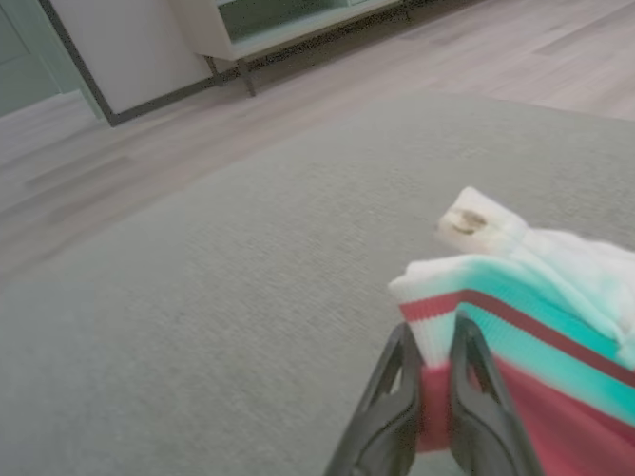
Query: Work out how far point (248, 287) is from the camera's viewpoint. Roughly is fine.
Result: Its depth is about 27 centimeters.
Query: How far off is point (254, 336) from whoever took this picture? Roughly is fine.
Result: Looks like 24 centimeters.
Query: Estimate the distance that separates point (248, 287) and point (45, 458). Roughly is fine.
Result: Roughly 12 centimeters in a straight line.
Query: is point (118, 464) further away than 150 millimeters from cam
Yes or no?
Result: Yes
